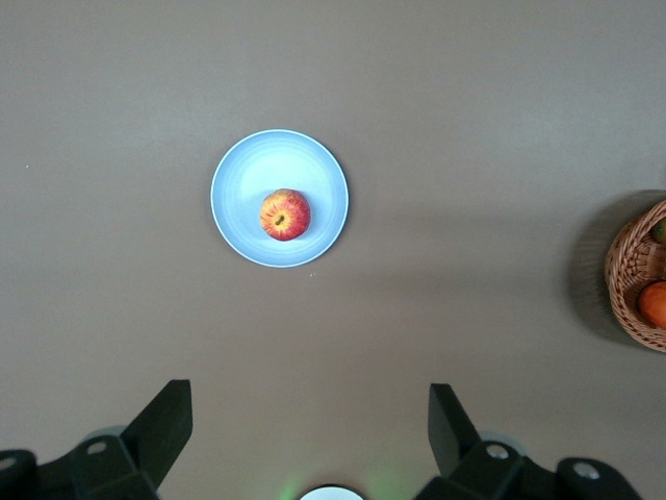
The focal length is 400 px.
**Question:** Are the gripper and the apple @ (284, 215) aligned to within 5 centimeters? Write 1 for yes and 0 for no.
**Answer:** 0

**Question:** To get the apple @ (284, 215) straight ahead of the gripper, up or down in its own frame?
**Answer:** Up.

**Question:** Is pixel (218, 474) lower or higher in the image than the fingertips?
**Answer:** Lower.

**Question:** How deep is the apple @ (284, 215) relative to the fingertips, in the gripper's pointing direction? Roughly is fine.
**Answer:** 39 centimeters.

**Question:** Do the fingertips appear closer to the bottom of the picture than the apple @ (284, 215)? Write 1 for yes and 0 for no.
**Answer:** 1.

